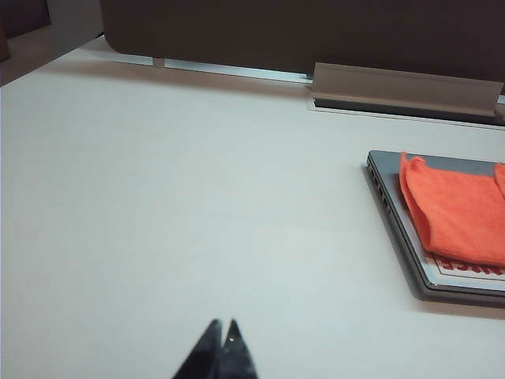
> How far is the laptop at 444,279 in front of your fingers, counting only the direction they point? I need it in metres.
0.152
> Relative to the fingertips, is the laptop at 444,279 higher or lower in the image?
higher
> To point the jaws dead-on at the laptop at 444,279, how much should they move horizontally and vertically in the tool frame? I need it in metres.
right by 0.154 and down by 0.121
